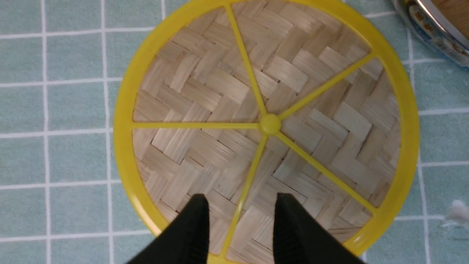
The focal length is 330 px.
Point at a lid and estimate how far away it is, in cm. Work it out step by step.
Position in the image: (300, 73)
Edges: (114, 131), (417, 131)
Span in pixels = 417 - 114 = 303 px
Actual span ≈ 21.2 cm
Depth = focal length × actual span / span in pixels = 330 × 21.2 / 303 = 23.1 cm
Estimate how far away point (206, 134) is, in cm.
22.0
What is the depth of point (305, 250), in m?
0.079
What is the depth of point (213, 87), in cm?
22.3
